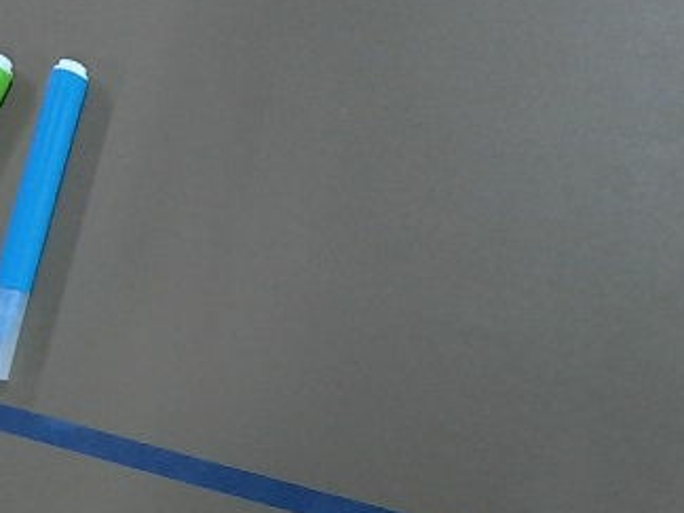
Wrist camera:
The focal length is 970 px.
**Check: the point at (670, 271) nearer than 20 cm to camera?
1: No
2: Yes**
1

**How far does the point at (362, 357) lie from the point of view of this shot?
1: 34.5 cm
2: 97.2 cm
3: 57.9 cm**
1

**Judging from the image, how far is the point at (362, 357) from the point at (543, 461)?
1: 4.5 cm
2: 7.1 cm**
2

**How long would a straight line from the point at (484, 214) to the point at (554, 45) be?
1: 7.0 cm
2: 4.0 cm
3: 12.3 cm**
1

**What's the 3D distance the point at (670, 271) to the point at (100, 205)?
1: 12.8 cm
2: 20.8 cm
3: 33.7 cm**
2

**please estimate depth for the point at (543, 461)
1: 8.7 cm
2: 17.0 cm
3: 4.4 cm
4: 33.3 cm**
4

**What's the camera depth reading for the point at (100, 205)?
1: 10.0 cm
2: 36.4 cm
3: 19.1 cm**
2

